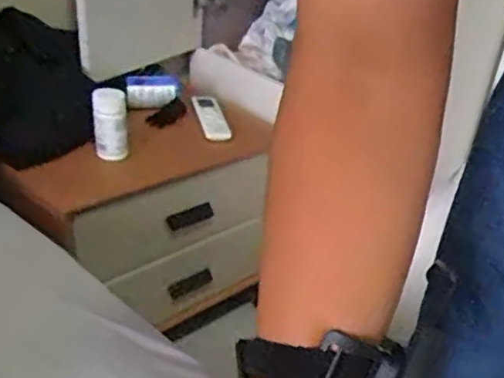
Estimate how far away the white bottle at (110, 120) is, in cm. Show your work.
Endpoints: (108, 87), (112, 162)
True span ≈ 12.5 cm
Span in the image = √((112 − 108)² + (162 − 87)²) = 75 px
Focal length ≈ 600 px
Distance from the camera = focal length × true span ÷ span in the image = 600 × 12.5 ÷ 75 = 100.0 cm
